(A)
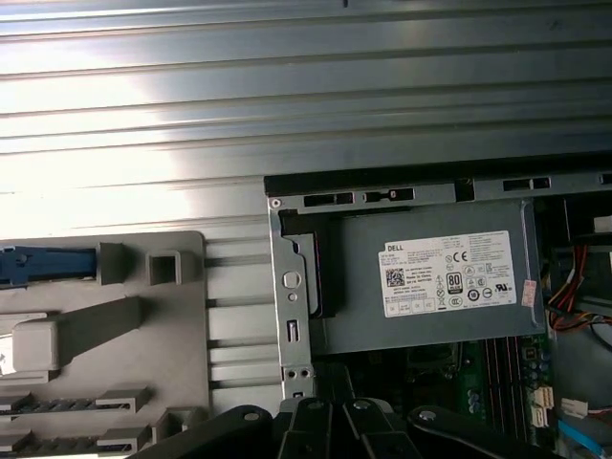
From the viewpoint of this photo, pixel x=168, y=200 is 15 inches away.
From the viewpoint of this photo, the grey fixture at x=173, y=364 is 14 inches away.
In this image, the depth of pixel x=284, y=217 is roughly 8 inches.
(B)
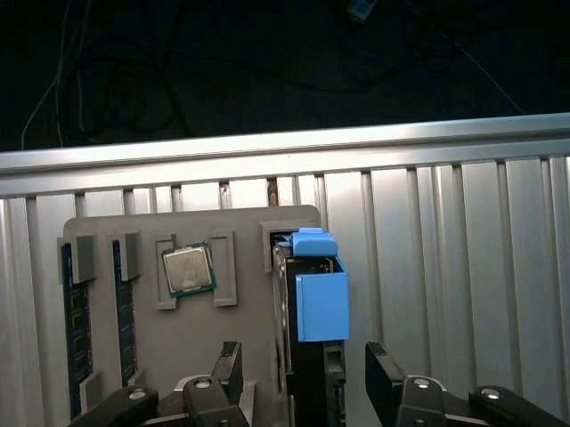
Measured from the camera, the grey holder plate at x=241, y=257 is 11 inches away.
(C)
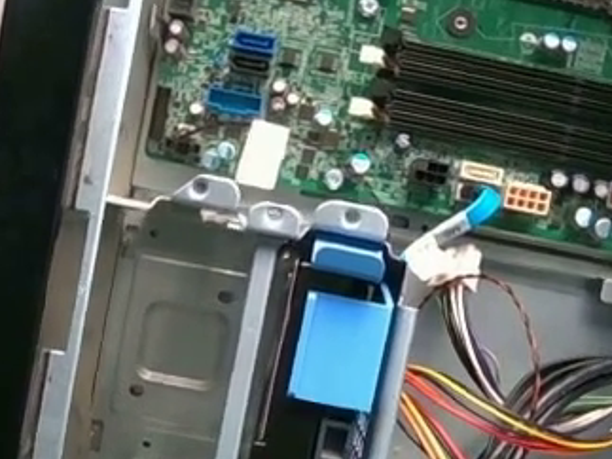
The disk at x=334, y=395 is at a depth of 7 inches.
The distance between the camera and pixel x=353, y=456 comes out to 7 inches.
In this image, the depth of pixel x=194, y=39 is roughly 13 inches.
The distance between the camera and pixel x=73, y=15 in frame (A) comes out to 15 inches.
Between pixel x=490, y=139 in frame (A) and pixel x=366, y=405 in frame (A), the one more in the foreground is pixel x=366, y=405 in frame (A).
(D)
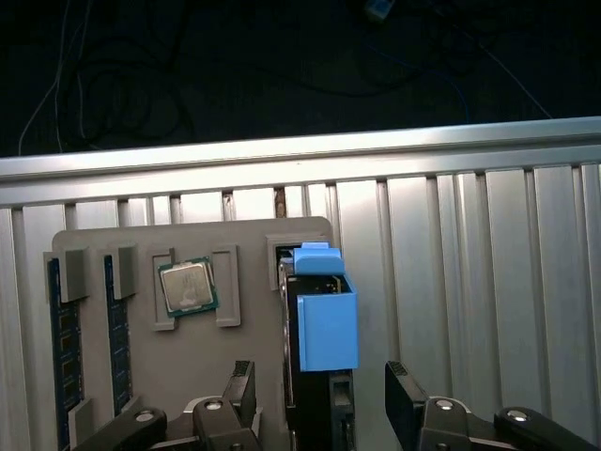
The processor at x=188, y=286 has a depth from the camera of 10 inches.
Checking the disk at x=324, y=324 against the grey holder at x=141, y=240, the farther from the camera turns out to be the grey holder.
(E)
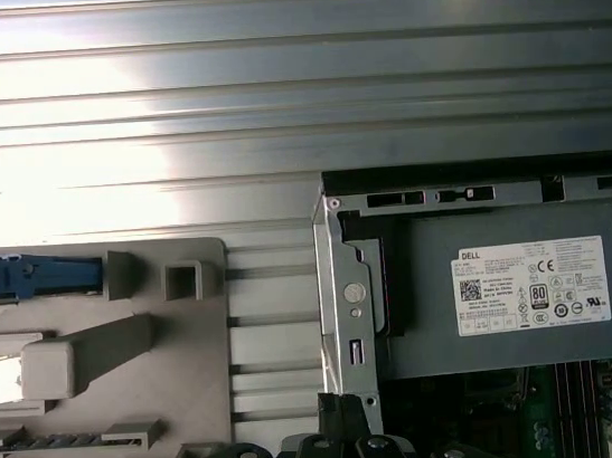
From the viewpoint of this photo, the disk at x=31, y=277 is 10 inches away.
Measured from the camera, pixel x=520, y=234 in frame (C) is 13 inches away.
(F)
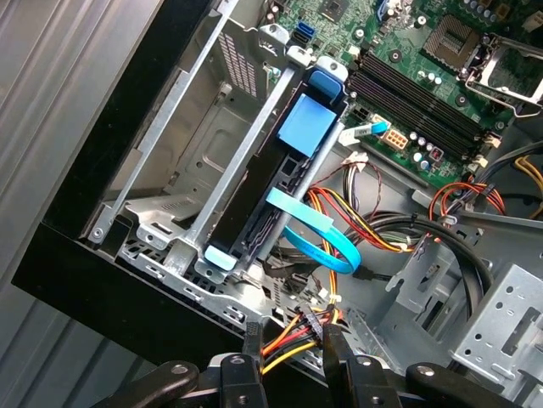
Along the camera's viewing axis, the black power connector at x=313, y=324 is 7 inches out.
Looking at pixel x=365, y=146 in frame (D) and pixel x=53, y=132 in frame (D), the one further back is pixel x=53, y=132 in frame (D).
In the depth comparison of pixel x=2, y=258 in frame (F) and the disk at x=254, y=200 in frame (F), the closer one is the disk at x=254, y=200 in frame (F).
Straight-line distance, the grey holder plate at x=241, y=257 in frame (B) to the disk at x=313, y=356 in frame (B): 6 inches.
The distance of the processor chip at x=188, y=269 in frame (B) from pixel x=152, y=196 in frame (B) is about 3 inches.
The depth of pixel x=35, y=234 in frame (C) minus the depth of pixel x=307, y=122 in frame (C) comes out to -6 inches.
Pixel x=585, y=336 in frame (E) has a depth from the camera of 8 inches.
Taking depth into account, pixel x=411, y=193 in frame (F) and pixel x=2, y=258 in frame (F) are 17 inches apart.
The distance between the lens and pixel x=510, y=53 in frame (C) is 13 inches.
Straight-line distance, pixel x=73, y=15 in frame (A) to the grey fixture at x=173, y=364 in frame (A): 14 inches.
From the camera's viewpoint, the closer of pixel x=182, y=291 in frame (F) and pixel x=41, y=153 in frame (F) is pixel x=182, y=291 in frame (F).
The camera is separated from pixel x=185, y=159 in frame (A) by 15 inches.
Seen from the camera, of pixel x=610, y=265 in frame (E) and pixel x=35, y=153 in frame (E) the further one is pixel x=35, y=153 in frame (E).
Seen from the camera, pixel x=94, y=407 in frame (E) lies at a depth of 14 inches.
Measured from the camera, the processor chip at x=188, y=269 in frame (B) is 11 inches away.
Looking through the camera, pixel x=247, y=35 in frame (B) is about 45 inches away.
